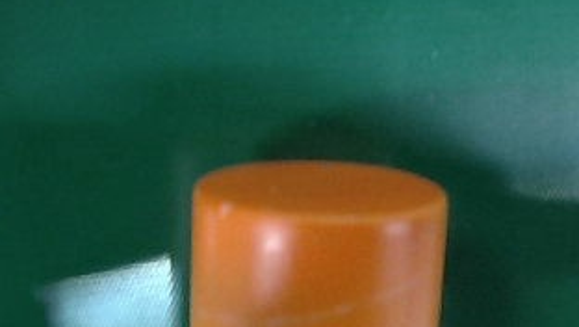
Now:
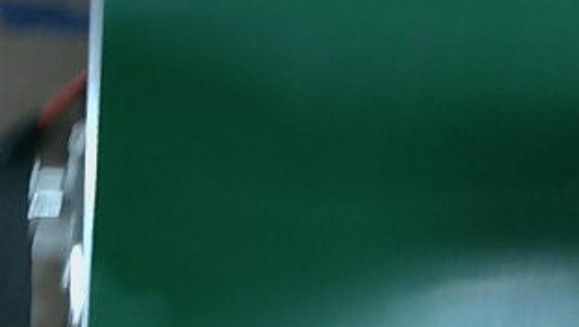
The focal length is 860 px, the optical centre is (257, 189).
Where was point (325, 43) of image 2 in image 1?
hidden
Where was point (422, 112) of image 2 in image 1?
hidden
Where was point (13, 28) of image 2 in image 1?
out of view
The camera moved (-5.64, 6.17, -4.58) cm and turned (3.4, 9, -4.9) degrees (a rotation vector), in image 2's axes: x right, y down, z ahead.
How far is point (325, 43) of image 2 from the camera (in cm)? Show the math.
Match in image 1: hidden, so can't triangulate
Depth ≈ 21.7 cm
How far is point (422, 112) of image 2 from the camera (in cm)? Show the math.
Match in image 1: hidden, so can't triangulate
Depth ≈ 22.7 cm
